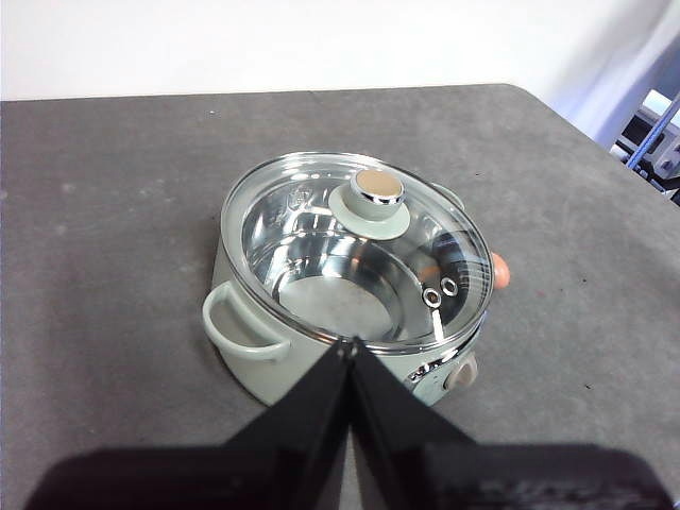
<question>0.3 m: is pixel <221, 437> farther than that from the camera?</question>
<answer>Yes.</answer>
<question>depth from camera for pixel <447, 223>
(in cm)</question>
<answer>Approximately 47.1 cm.</answer>
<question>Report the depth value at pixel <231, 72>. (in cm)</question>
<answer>Approximately 77.0 cm.</answer>
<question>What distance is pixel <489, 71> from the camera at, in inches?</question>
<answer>Approximately 42.3 in.</answer>
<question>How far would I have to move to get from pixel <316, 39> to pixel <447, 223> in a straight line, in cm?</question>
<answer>Approximately 49.0 cm.</answer>
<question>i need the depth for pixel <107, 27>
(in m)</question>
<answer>Approximately 0.636 m.</answer>
